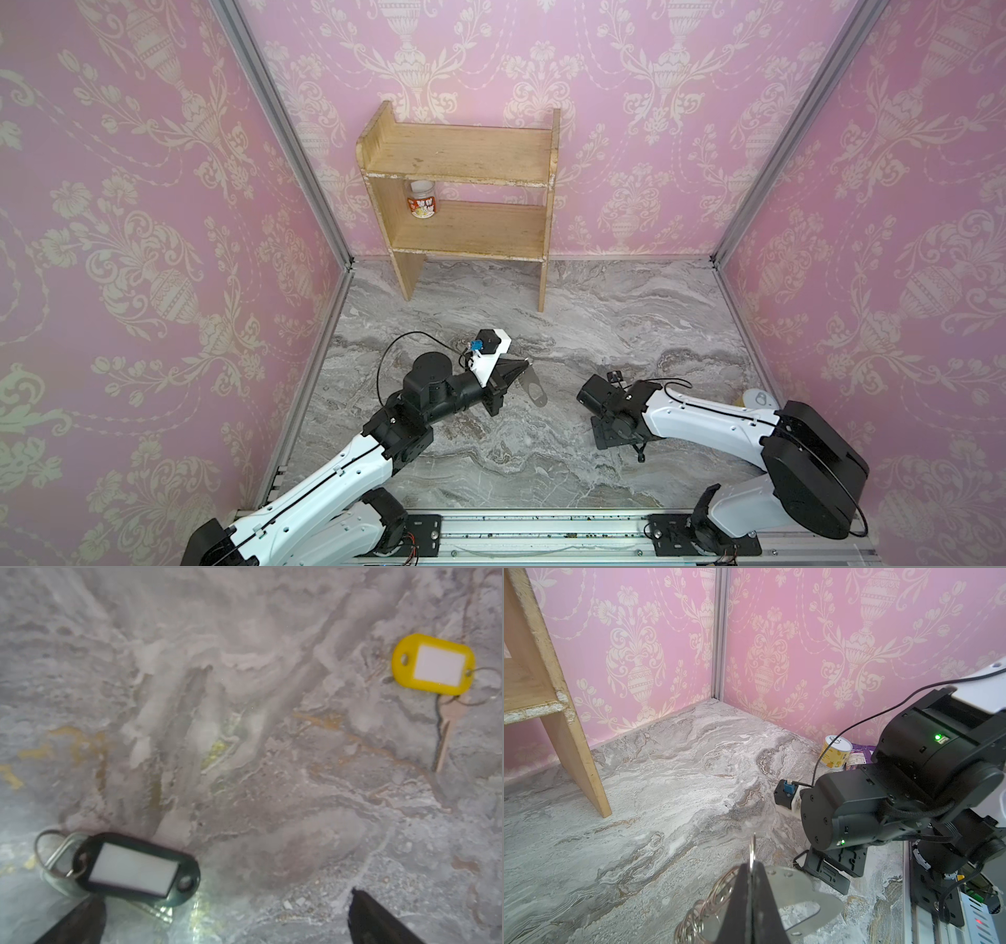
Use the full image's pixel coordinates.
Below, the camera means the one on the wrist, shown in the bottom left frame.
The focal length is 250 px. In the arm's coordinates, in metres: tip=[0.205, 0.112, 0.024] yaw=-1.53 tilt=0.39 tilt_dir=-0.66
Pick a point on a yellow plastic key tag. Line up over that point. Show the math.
Yellow plastic key tag: at (432, 665)
Going straight down, the gripper lands at: (213, 879)
Offset right in the image ≈ 0.105 m
Offset up in the image ≈ 0.088 m
Image right, in the arm's axes = (cos(yaw), sin(yaw)) = (cos(-1.53), sin(-1.53)) = (0.041, -0.999)
Image up, in the arm's axes = (-sin(yaw), cos(yaw)) = (0.999, 0.041)
Move = offset right × image right + offset up × image up = 0.105 × (0.041, -0.999) + 0.088 × (0.999, 0.041) = (0.092, -0.101) m
New position = tip + move = (0.205, 0.112) + (0.092, -0.101) = (0.297, 0.011) m
Distance to move = √(0.092² + (-0.101)²) = 0.137 m
Lined up before the move (within 0.02 m)? 0.137 ≥ 0.02, so no
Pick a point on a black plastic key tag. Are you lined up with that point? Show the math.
Black plastic key tag: at (138, 870)
Going straight down, the gripper lands at: (213, 879)
Offset right in the image ≈ -0.031 m
Offset up in the image ≈ 0.010 m
Image right, in the arm's axes = (cos(yaw), sin(yaw)) = (cos(-1.53), sin(-1.53)) = (0.041, -0.999)
Image up, in the arm's axes = (-sin(yaw), cos(yaw)) = (0.999, 0.041)
Move = offset right × image right + offset up × image up = -0.031 × (0.041, -0.999) + 0.010 × (0.999, 0.041) = (0.009, 0.031) m
New position = tip + move = (0.205, 0.112) + (0.009, 0.031) = (0.214, 0.143) m
Distance to move = √(0.009² + 0.031²) = 0.032 m
Lined up (within 0.02 m)? 0.032 ≥ 0.02, so no
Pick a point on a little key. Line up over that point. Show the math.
Little key: at (446, 728)
Going straight down, the gripper lands at: (213, 879)
Offset right in the image ≈ 0.124 m
Offset up in the image ≈ 0.060 m
Image right, in the arm's axes = (cos(yaw), sin(yaw)) = (cos(-1.53), sin(-1.53)) = (0.041, -0.999)
Image up, in the arm's axes = (-sin(yaw), cos(yaw)) = (0.999, 0.041)
Move = offset right × image right + offset up × image up = 0.124 × (0.041, -0.999) + 0.060 × (0.999, 0.041) = (0.065, -0.121) m
New position = tip + move = (0.205, 0.112) + (0.065, -0.121) = (0.270, -0.009) m
Distance to move = √(0.065² + (-0.121)²) = 0.137 m
Lined up before the move (within 0.02 m)? 0.137 ≥ 0.02, so no
